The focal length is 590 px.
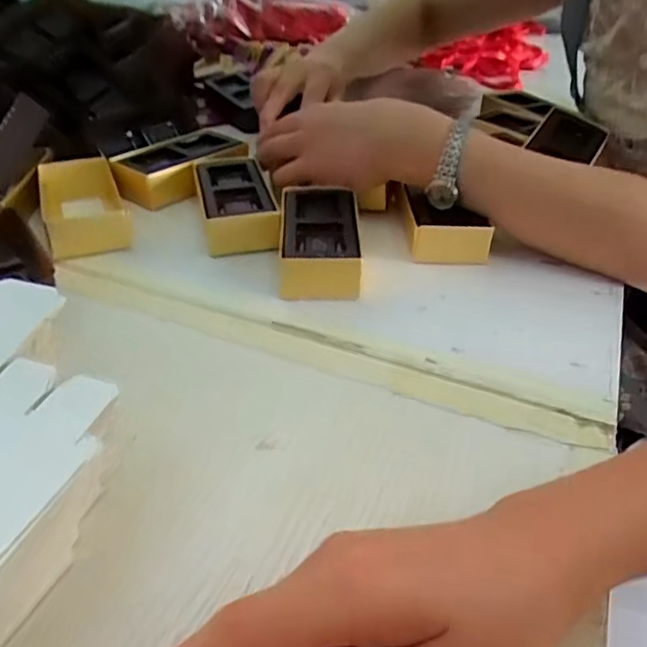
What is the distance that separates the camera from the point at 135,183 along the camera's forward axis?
49.6 centimetres

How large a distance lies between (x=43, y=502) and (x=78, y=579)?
36 mm

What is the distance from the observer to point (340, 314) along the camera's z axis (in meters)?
0.379

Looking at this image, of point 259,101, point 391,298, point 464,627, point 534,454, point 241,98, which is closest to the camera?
point 464,627

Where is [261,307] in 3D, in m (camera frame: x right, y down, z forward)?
(-0.041, -0.010, 0.385)

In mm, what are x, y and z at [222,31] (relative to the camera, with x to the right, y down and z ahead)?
(-148, -429, 861)

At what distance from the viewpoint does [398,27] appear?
0.839 metres

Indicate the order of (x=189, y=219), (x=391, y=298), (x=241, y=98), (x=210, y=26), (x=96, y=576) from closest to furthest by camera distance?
1. (x=96, y=576)
2. (x=391, y=298)
3. (x=189, y=219)
4. (x=241, y=98)
5. (x=210, y=26)

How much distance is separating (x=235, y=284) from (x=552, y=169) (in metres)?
0.234

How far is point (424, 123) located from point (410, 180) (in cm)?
4.3

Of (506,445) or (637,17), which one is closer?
(506,445)

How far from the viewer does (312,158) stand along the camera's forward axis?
0.478 meters

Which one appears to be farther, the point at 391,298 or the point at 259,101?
the point at 259,101

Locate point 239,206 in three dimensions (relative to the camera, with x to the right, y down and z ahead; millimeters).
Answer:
(-66, -92, 460)

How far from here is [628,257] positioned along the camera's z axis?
0.401m

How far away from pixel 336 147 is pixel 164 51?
1.366 ft

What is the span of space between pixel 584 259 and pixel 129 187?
1.215 feet

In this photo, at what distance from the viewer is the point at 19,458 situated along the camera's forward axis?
9.46 inches

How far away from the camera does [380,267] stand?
42.7cm

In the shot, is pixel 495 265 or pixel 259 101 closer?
pixel 495 265

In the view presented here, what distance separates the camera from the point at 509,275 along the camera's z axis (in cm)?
43.1

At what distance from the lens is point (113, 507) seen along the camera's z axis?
0.872 feet

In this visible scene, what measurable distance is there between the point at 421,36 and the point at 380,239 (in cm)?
51.0
